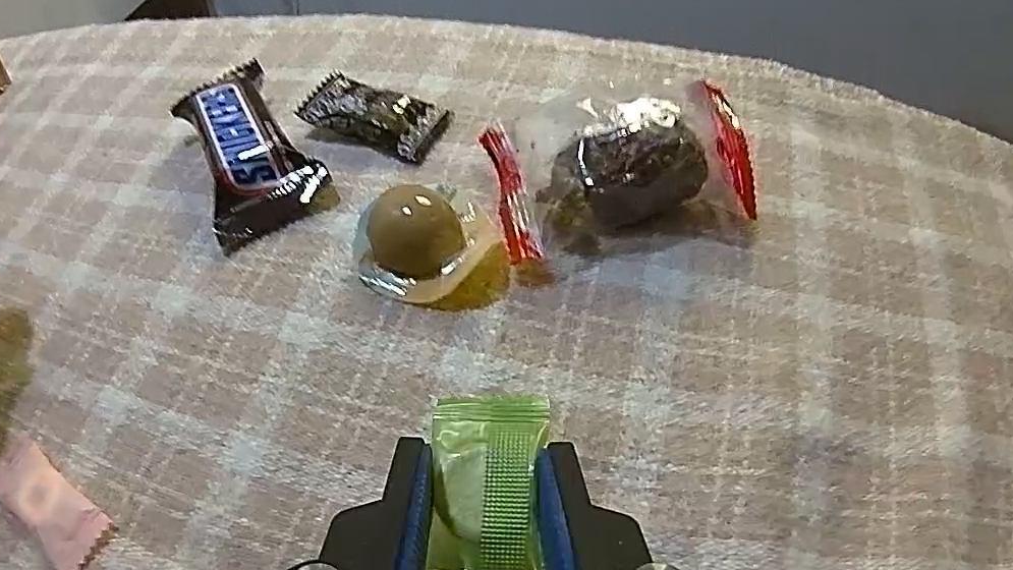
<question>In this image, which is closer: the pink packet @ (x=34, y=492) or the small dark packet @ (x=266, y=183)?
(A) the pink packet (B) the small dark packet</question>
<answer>A</answer>
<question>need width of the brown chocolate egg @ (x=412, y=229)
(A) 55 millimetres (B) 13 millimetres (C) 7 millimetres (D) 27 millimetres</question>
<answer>D</answer>
